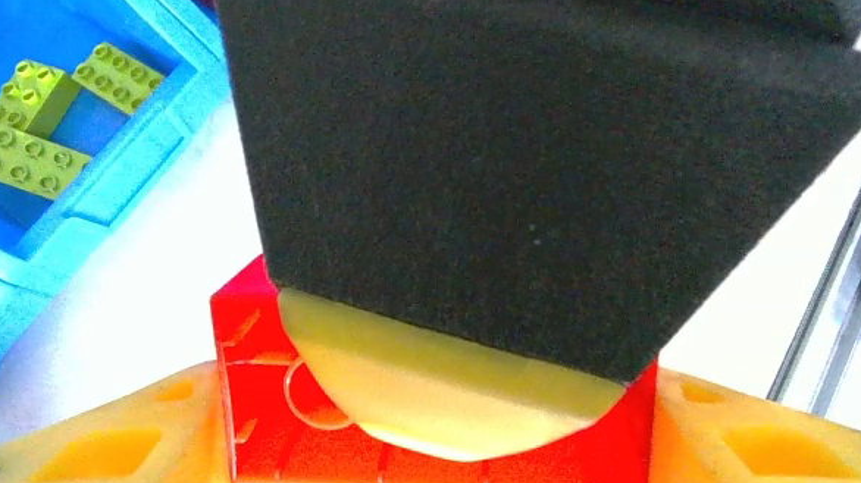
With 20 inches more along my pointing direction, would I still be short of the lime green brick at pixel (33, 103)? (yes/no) No.
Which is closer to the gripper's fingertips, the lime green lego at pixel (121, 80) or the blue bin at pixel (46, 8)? lime green lego
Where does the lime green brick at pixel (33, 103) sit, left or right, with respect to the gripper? left
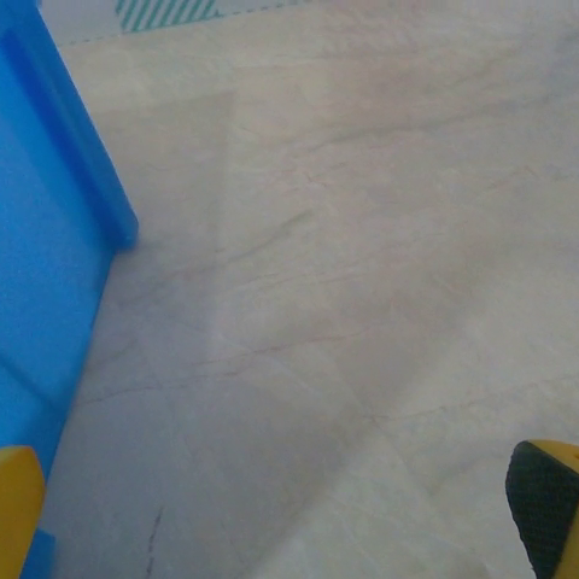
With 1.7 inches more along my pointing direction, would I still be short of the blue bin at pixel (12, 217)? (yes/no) Yes.
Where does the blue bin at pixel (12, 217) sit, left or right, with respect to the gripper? left
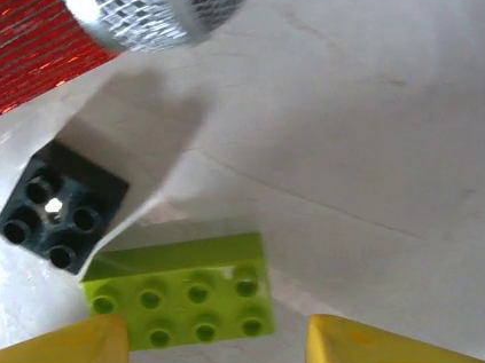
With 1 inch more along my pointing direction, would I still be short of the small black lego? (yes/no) Yes.
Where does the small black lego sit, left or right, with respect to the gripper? left
